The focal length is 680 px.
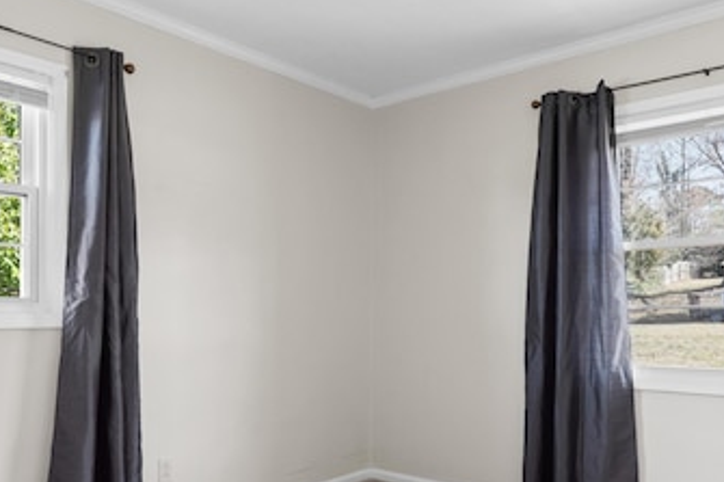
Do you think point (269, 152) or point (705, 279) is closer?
point (705, 279)

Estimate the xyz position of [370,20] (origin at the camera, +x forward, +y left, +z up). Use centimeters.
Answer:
(329, -4, 103)

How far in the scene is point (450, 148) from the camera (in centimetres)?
404

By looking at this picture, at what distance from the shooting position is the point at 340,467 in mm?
4043

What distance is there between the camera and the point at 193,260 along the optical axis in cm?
335

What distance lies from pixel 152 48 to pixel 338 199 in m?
1.40

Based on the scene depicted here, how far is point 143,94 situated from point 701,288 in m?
2.75

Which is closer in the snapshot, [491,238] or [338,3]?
[338,3]

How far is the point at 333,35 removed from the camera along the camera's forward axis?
3.48 m

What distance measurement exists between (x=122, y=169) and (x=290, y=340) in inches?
54.7

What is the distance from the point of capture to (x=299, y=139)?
3957mm

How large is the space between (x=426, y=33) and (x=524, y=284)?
138cm

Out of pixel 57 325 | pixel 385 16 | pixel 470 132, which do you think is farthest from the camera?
pixel 470 132

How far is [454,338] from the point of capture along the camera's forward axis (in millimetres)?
3915

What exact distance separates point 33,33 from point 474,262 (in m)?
2.41

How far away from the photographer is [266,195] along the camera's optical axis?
3.74 meters

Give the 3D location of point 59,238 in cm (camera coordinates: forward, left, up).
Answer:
(279, 123, 0)

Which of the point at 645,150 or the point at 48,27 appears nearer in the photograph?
the point at 48,27

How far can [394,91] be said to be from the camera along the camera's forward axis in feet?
14.1

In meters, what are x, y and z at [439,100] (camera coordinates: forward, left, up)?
(4.12, -0.46, 0.82)

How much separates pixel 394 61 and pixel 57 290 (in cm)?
211

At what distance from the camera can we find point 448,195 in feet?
13.2

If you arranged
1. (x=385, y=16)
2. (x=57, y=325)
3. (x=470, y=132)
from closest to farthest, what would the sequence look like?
(x=57, y=325) < (x=385, y=16) < (x=470, y=132)
